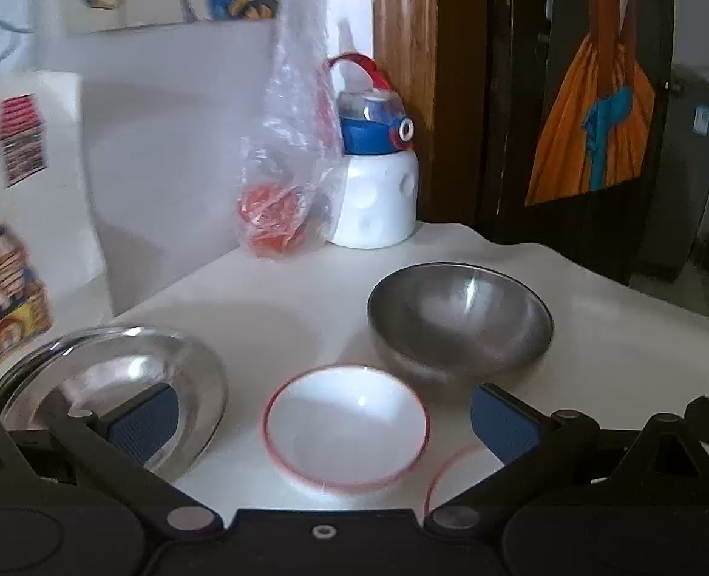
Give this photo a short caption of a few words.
Gripper above dishes on a white table
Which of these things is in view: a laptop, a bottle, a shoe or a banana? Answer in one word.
Bottle
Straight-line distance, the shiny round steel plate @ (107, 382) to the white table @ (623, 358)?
39.5 centimeters
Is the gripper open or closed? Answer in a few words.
The gripper is open.
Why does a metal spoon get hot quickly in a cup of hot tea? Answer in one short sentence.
Metal is a good conductor of heat.
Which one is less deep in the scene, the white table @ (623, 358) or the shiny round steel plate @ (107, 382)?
the shiny round steel plate
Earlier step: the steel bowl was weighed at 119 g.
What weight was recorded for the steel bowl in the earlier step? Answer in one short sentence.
The steel bowl weighed 119 g.
